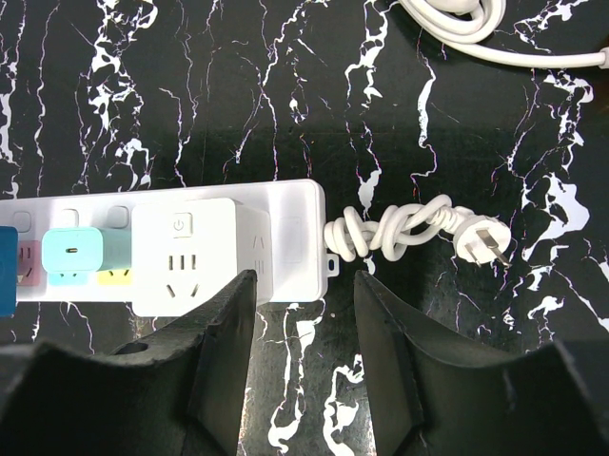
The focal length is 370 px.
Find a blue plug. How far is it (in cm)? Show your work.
Location: (9, 239)
Opposite edges: (9, 227), (9, 315)
Apparent span = 315 − 227 = 88 px
Physical span ≈ 5.9 cm
Distance from the camera = focal length × physical span / apparent span = 370 × 5.9 / 88 = 24.8 cm
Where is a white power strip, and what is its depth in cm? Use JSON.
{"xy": [295, 203], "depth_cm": 23.9}
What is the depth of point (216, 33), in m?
0.290
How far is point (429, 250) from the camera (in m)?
0.251
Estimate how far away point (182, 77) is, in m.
0.294
